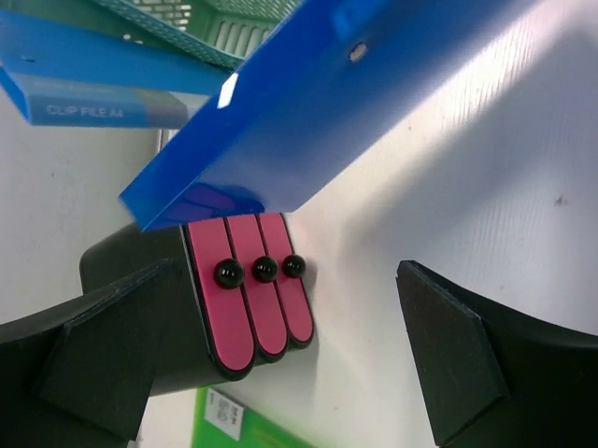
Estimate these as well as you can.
Query: Tell me how far into the scene pixel (426, 63) sits, measured from the camera.
Result: 21 cm
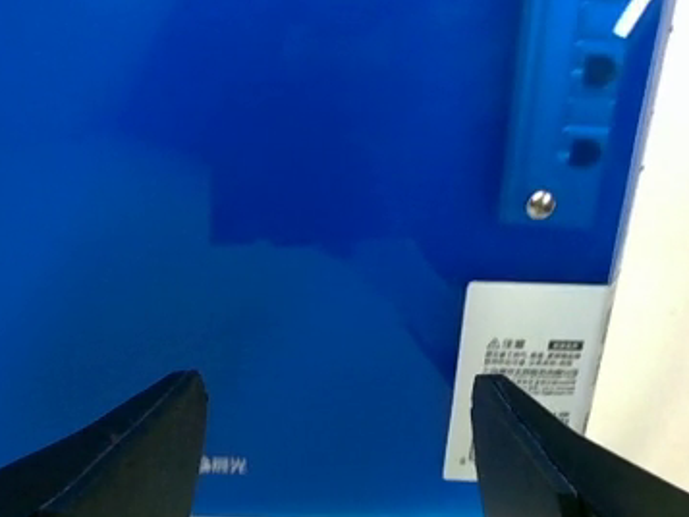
Query: Tell me how far into the scene pixel (610, 22) sits, measured from the camera.
Result: 20 cm
